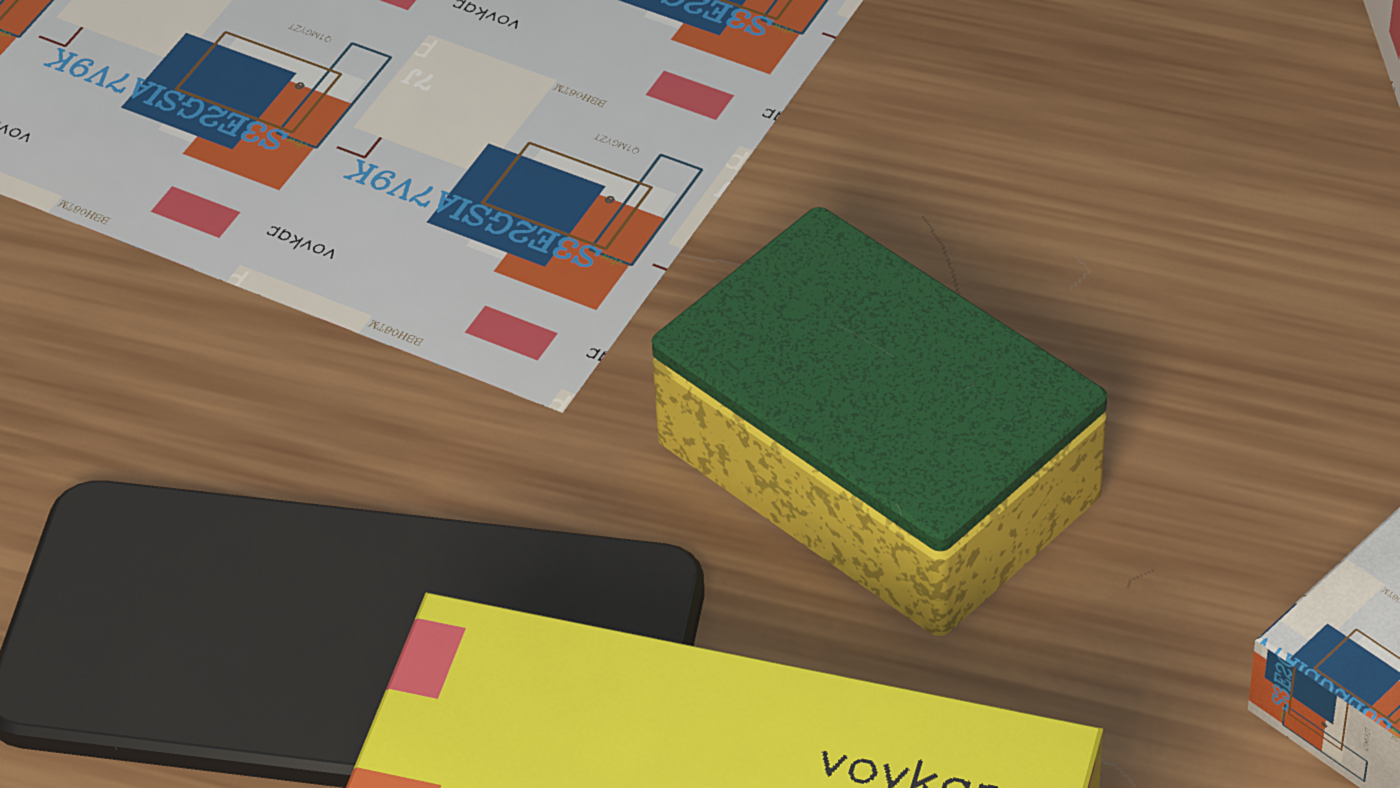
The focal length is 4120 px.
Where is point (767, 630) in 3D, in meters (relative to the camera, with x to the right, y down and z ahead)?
(0.015, 0.052, 0.902)

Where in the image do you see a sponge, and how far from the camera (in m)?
(879, 418), 0.894 m

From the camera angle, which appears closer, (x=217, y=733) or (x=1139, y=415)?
(x=217, y=733)

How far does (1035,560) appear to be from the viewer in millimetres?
913

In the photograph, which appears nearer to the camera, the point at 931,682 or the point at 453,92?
the point at 931,682

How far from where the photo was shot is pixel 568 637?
0.810 m

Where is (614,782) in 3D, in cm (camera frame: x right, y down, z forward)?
(-1.6, 7.4, 78.6)

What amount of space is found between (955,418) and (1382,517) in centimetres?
10.2

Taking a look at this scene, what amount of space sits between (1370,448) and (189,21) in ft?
1.042

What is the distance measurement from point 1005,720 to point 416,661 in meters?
0.116

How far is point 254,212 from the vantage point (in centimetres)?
99.1

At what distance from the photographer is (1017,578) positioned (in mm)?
910

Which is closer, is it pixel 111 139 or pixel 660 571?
pixel 660 571

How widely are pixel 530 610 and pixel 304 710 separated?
0.054 meters

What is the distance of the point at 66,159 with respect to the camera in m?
1.005

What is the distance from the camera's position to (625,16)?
103.2cm

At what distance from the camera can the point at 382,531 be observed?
914 mm

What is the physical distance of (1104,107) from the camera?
39.58 inches
